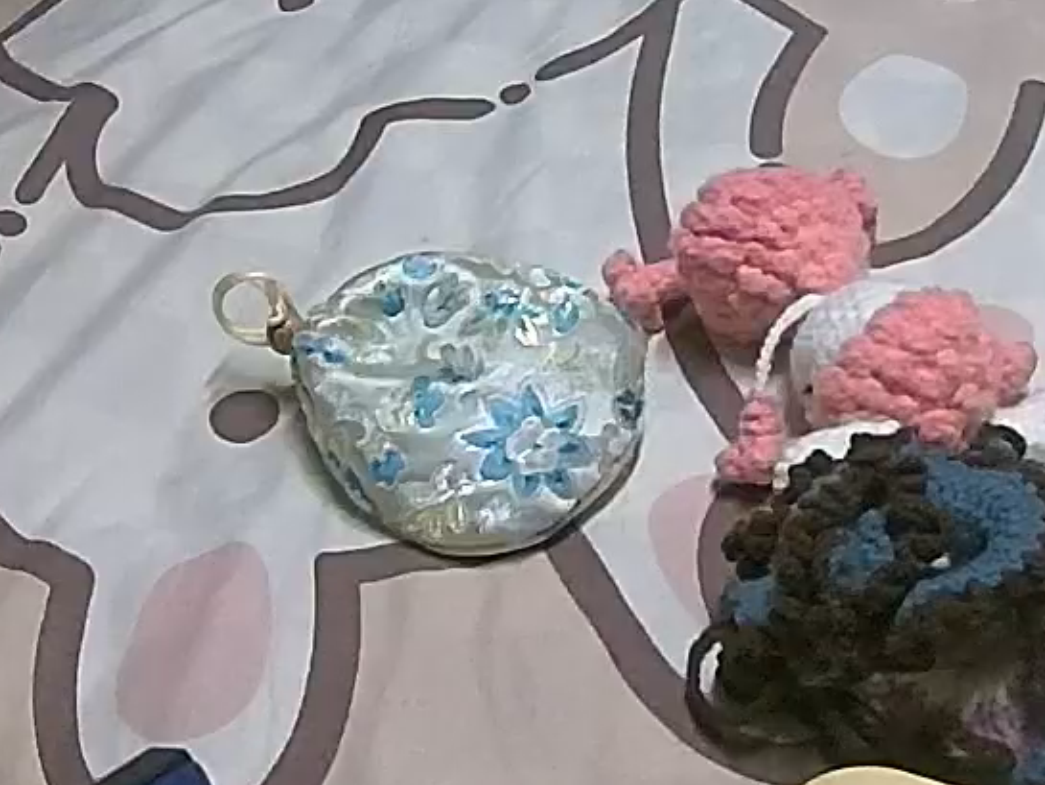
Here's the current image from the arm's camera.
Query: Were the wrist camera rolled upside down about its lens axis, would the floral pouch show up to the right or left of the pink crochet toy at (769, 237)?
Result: right
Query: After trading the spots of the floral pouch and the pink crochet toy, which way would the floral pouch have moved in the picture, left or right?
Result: right
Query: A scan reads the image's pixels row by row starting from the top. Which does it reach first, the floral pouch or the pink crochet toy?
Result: the pink crochet toy
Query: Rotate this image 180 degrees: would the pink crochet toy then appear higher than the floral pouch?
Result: no
